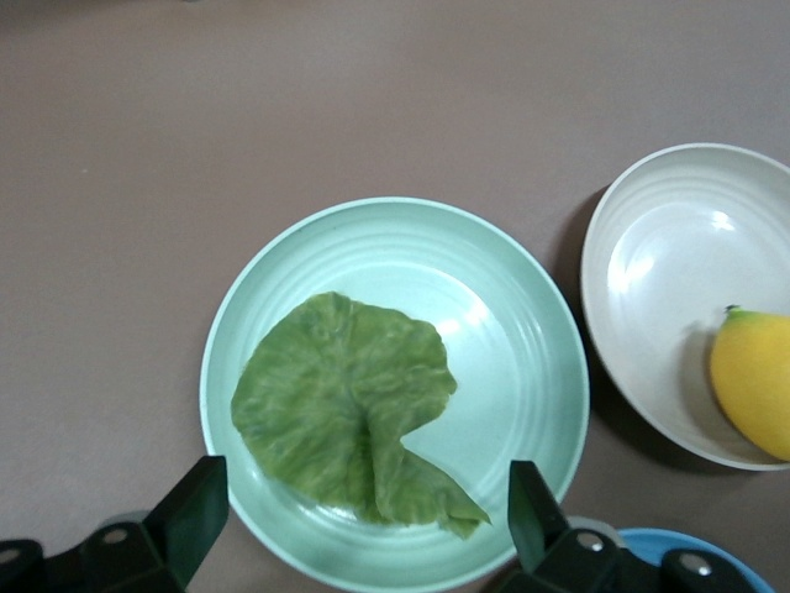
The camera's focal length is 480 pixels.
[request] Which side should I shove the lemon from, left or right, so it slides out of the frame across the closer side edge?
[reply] Left.
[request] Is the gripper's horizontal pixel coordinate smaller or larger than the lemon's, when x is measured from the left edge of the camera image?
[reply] Smaller.
